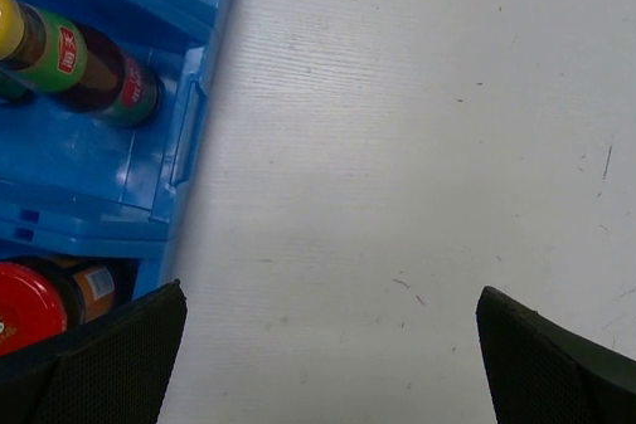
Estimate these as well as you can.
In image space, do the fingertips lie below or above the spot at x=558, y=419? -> above
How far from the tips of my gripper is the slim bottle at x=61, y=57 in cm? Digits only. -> 20.3
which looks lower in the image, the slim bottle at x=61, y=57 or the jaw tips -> the jaw tips
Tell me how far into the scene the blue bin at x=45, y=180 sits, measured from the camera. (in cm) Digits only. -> 38.8
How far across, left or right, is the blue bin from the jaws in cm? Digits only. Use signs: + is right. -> -23.7
